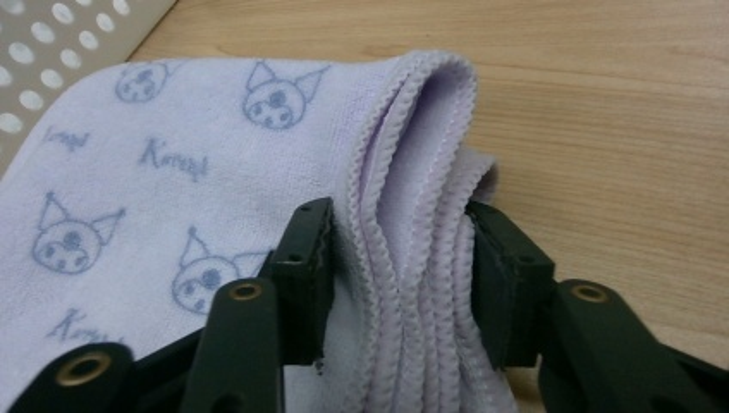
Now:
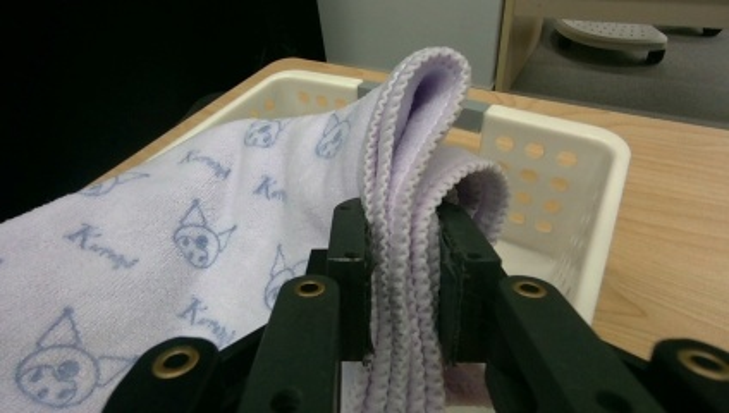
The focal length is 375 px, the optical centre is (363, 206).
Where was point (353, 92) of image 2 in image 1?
out of view
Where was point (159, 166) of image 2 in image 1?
out of view
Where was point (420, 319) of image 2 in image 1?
moved
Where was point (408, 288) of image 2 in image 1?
moved
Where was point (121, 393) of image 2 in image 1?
on the gripper
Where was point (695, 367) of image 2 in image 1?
on the gripper
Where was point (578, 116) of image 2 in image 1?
out of view
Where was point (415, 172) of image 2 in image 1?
moved
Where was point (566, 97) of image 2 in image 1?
out of view
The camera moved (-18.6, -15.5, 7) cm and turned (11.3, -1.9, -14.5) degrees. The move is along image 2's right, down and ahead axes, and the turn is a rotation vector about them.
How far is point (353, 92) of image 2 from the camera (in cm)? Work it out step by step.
In image 1: out of view, so can't triangulate
Estimated depth ≈ 22.7 cm
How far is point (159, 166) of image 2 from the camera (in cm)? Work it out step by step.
In image 1: out of view, so can't triangulate
Estimated depth ≈ 16.7 cm
